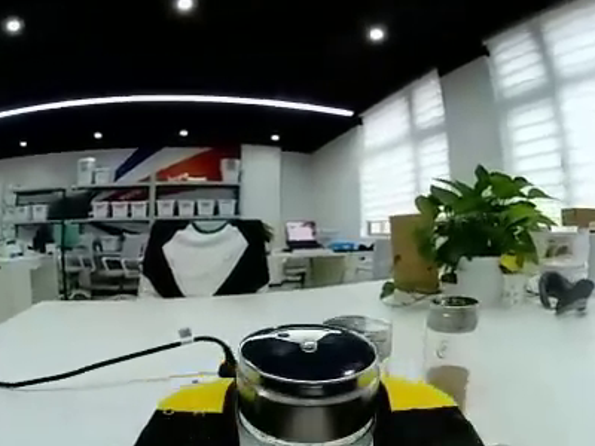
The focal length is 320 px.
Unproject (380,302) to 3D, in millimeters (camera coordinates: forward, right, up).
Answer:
(830, 230, -220)

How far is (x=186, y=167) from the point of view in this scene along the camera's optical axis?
4.887m

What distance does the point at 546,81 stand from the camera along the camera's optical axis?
1.637 metres

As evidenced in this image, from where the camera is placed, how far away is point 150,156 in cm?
476.1

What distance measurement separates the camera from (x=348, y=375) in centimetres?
8.0

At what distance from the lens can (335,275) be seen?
10.177 feet

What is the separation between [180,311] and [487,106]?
276.8cm

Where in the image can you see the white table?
(46, 440)

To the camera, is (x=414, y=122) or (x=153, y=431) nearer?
(x=153, y=431)

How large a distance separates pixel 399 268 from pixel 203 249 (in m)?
0.680

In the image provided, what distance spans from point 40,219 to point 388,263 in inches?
190.78

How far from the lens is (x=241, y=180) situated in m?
5.054

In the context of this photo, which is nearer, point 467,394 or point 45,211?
point 467,394

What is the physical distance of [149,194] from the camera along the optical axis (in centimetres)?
452.2

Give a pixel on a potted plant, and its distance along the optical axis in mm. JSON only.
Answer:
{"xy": [485, 225], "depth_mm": 656}

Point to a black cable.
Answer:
(76, 369)

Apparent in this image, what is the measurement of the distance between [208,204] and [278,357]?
15.977ft

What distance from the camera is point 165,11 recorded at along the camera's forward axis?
213.5 centimetres

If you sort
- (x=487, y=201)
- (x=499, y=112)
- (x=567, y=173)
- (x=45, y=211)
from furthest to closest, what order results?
(x=45, y=211) → (x=499, y=112) → (x=567, y=173) → (x=487, y=201)

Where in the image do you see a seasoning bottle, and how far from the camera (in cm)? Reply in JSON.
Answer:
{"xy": [307, 433], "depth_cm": 7.5}

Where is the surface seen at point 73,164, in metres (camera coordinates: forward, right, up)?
(4.176, -3.728, 1.040)
